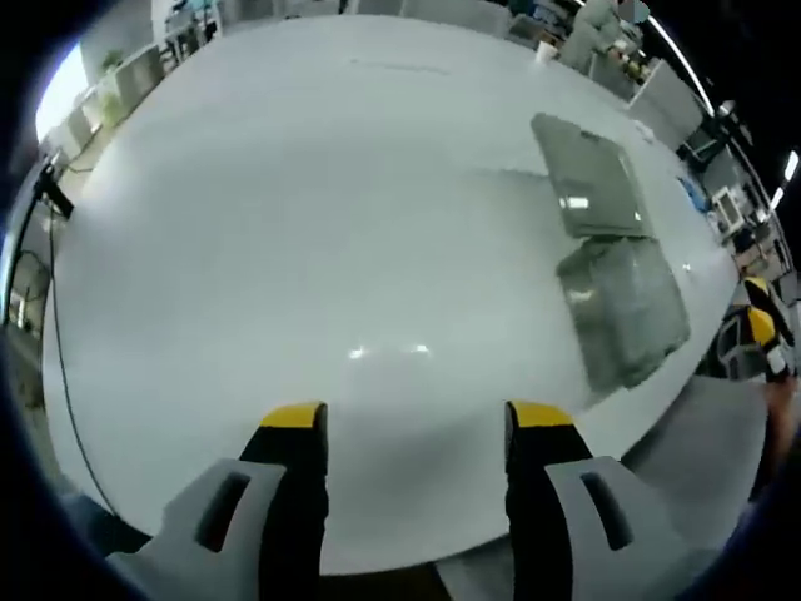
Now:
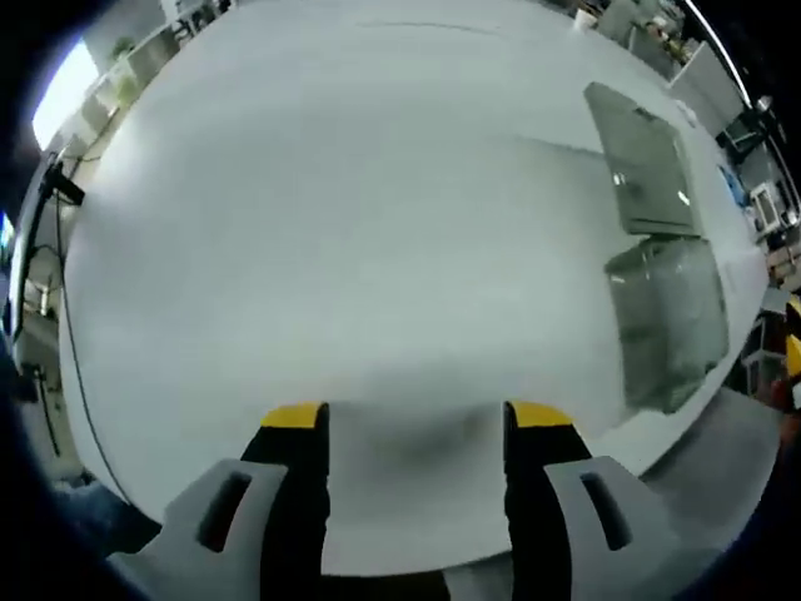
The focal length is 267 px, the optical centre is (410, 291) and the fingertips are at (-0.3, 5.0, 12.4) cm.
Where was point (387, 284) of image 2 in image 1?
[365, 295]
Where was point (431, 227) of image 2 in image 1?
[399, 244]
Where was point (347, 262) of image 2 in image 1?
[330, 277]
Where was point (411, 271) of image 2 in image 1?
[385, 282]
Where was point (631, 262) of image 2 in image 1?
[578, 263]
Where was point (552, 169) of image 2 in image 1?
[503, 189]
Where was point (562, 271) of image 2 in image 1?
[514, 274]
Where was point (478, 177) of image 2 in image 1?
[438, 200]
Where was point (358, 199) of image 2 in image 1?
[337, 223]
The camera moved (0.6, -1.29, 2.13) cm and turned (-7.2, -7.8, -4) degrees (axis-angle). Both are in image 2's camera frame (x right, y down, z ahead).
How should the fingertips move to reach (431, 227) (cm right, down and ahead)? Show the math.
In image 1: (399, 244)
Lens distortion: too large to triangulate
Depth by eye ≈ 15.3 cm
Right of the camera = (x - centre x) × depth / focal length = (431 - 410) × 15.3 / 267 = 1.2 cm
Down from the camera = (y - centre y) × depth / focal length = (227 - 291) × 15.3 / 267 = -3.7 cm
From the fingertips = (right, down, depth) - fingertips = (1.2, -3.7, 15.3) - (-0.3, 5.0, 12.4) = (1.5, -8.7, 2.9) cm
Between the fingers? no
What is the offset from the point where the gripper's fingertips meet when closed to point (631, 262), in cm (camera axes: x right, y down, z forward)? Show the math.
In image 1: (578, 263)
Lens distortion: too large to triangulate
Depth by eye ≈ 14.3 cm
Right of the camera ≈ 16.1 cm
Down from the camera ≈ -2.1 cm
From the fingertips = (right, down, depth) - fingertips = (16.1, -2.1, 14.3) - (-0.3, 5.0, 12.4) = (16.4, -7.1, 1.9) cm
Between the fingers? no
